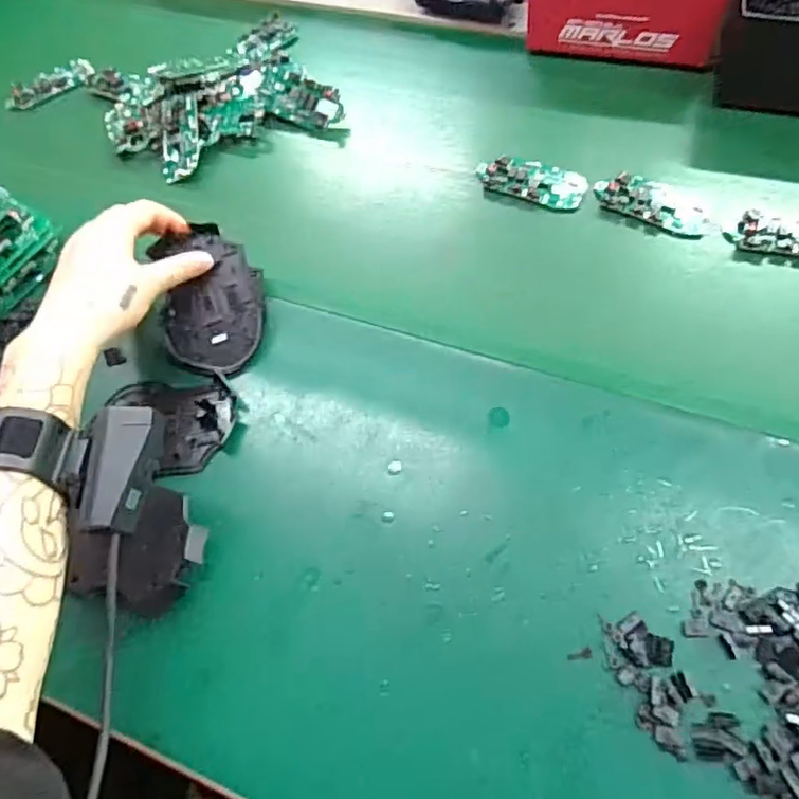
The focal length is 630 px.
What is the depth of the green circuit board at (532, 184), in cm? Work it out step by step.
Edges: (478, 167), (584, 198)
True size ≈ 10.1 cm
Apparent size = √((584 − 478)² + (198 − 167)²) = 110 px
Depth = focal length × true size / apparent size = 630 × 10.1 / 110 = 57.8 cm
